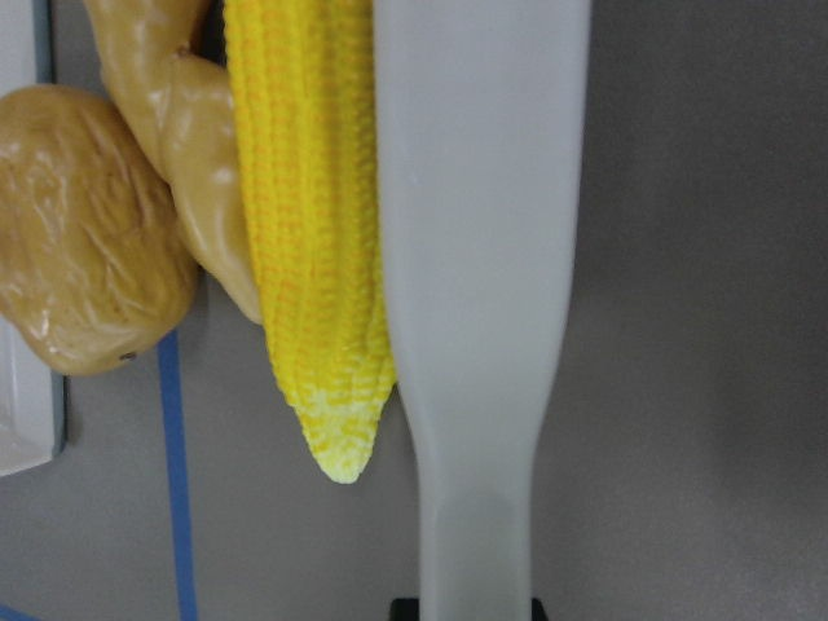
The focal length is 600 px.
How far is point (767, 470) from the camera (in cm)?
16.7
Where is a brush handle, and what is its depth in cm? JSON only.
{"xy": [481, 78], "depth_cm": 8.9}
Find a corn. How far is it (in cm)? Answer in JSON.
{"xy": [300, 61], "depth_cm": 13.8}
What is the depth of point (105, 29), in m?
0.172
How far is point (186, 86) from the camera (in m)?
0.172
